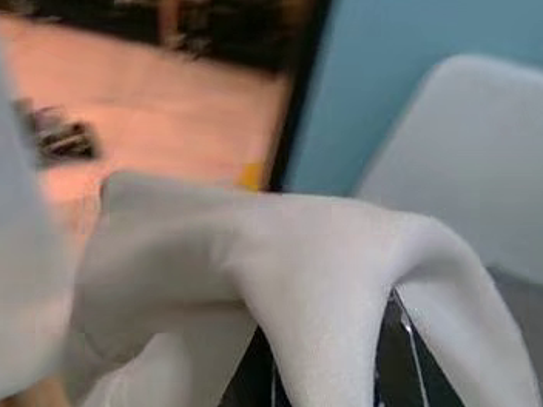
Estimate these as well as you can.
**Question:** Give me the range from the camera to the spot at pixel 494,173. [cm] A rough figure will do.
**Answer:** 86

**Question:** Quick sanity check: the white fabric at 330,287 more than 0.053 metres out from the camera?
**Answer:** yes

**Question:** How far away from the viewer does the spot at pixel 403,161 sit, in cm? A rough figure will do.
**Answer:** 85

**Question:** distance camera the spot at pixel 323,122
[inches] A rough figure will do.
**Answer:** 34

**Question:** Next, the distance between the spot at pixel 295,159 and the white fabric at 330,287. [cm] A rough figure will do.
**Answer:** 84

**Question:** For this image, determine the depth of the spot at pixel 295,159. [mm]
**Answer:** 920

